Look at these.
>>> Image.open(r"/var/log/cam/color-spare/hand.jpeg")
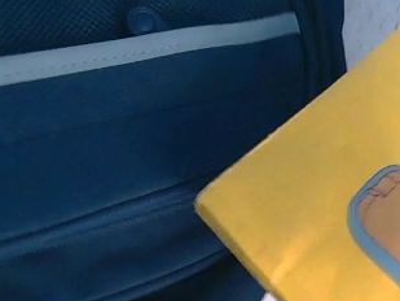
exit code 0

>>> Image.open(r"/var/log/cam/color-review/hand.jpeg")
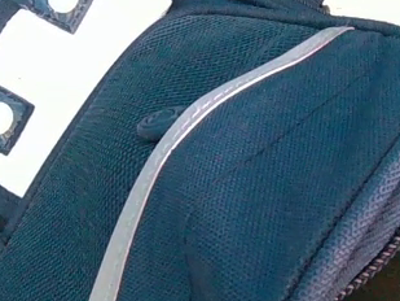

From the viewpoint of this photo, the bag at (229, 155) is 11.1cm away.
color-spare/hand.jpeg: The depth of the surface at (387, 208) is 15.8cm.
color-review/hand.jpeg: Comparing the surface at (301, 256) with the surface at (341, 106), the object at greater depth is the surface at (341, 106).
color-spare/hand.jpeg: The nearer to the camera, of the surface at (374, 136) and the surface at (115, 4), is the surface at (374, 136).
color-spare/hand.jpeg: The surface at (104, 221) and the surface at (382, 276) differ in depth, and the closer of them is the surface at (382, 276).
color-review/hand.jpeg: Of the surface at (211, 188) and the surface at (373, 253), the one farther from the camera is the surface at (211, 188).
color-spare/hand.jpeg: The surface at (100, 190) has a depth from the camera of 18.0cm.
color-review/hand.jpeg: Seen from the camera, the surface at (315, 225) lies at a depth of 8.5cm.
